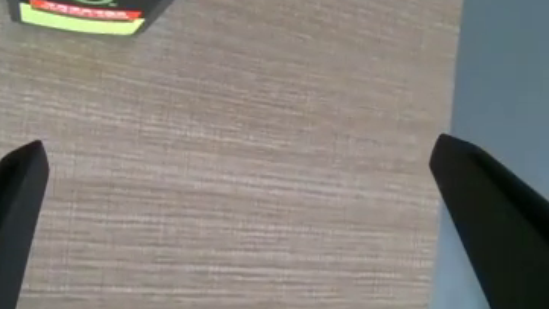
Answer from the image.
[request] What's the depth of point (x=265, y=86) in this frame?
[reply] It's roughly 28.5 centimeters from the lens.
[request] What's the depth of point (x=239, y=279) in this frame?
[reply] It's roughly 27.7 centimeters from the lens.
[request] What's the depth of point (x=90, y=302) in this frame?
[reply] It's roughly 23.6 centimeters from the lens.
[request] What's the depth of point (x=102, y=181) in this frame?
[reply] It's roughly 24.1 centimeters from the lens.
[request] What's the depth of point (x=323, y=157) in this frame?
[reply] It's roughly 30.2 centimeters from the lens.
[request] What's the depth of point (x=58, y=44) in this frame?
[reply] It's roughly 23.1 centimeters from the lens.
